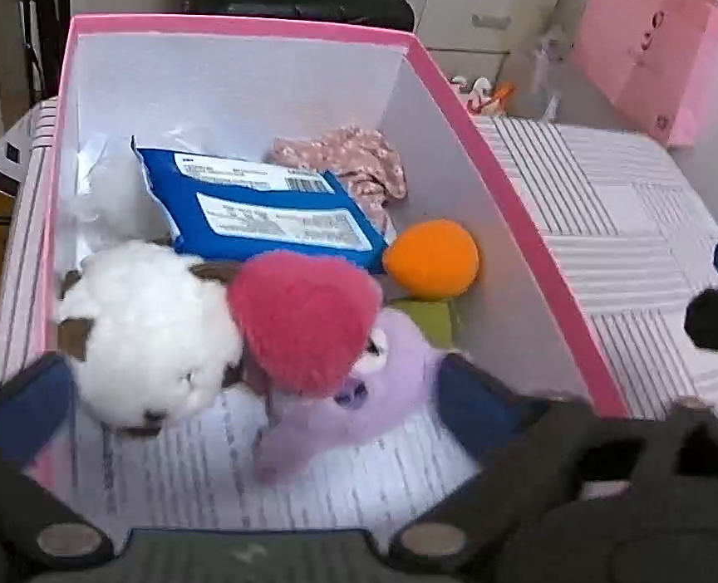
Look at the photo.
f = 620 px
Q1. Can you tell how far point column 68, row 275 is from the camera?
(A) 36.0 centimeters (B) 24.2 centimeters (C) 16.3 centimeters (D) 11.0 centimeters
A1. (B) 24.2 centimeters

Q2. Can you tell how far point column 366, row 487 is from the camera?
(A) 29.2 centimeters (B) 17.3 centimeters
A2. (A) 29.2 centimeters

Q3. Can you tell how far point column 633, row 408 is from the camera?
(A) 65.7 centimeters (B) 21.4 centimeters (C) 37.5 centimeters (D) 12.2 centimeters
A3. (C) 37.5 centimeters

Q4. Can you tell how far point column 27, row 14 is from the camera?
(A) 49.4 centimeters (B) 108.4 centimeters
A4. (B) 108.4 centimeters

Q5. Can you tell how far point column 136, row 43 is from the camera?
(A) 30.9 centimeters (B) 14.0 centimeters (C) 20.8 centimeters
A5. (A) 30.9 centimeters

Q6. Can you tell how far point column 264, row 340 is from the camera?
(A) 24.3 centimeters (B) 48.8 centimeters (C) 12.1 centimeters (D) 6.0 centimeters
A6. (A) 24.3 centimeters

